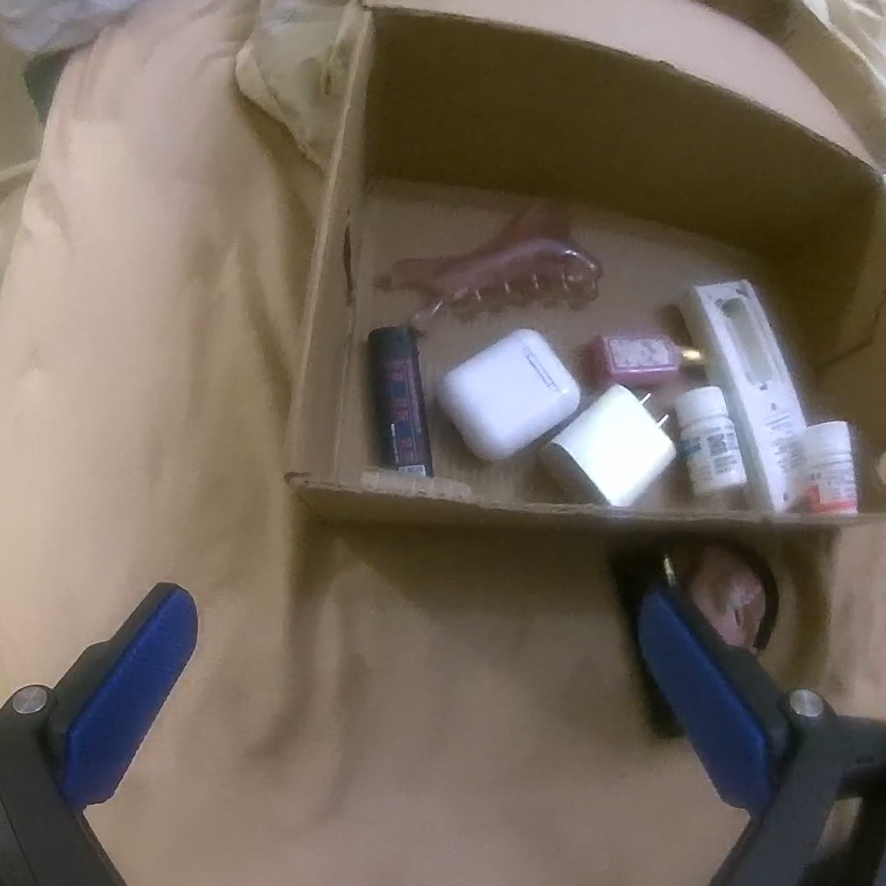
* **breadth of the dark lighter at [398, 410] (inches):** 0.9
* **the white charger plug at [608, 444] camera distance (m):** 0.201
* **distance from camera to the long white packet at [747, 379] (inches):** 8.9
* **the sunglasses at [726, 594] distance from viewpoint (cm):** 20.8
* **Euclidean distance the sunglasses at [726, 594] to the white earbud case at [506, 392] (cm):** 14.1
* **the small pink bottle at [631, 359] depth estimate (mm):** 227
